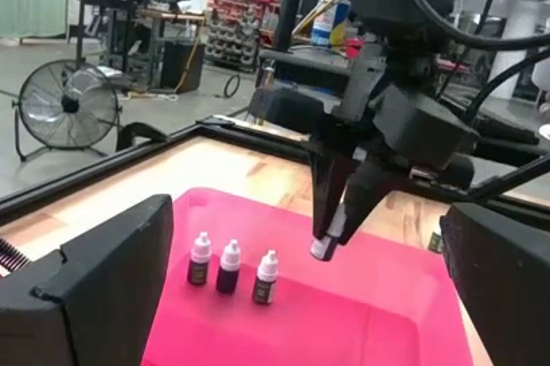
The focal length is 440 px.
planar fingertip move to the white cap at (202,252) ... 0.080 metres to the left, 0.194 metres down
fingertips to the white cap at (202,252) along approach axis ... 0.268 metres
